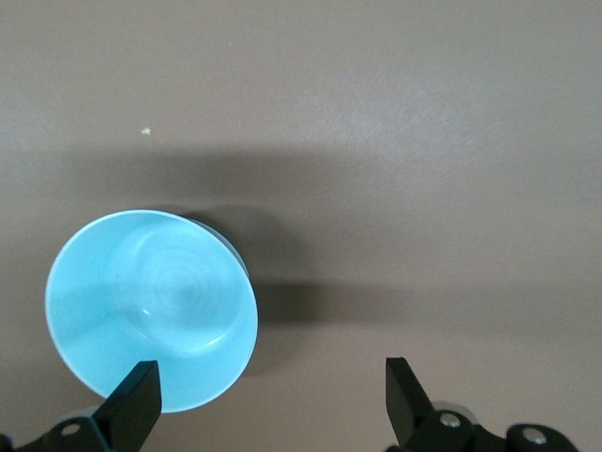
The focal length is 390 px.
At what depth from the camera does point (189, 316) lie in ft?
0.861

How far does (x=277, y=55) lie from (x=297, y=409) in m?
0.237

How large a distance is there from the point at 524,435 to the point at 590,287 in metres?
0.198

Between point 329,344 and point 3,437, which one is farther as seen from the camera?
point 329,344

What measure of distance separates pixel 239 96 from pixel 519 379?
262mm

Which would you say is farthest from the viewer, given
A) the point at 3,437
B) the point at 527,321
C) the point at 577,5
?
the point at 527,321

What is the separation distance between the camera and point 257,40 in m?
0.230

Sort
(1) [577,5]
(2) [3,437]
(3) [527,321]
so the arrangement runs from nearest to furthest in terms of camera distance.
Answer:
(2) [3,437]
(1) [577,5]
(3) [527,321]

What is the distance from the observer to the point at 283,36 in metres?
0.229

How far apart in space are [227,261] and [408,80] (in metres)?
0.159

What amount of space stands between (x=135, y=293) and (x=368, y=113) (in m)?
0.194

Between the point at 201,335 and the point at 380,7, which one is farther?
the point at 201,335

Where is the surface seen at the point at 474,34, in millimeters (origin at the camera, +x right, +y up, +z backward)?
(101, 112, -223)

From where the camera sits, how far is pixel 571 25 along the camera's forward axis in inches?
8.66

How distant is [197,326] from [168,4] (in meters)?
0.205

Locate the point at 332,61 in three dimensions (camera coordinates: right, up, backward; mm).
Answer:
(19, 99, -230)

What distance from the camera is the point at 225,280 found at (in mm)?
256

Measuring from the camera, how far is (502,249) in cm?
24.4

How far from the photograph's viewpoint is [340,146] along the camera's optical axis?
0.781ft

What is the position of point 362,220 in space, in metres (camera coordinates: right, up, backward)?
(0.039, 0.004, -0.245)

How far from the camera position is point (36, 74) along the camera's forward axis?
23.9 centimetres

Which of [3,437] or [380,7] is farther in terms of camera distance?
[380,7]

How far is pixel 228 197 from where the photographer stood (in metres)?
0.247
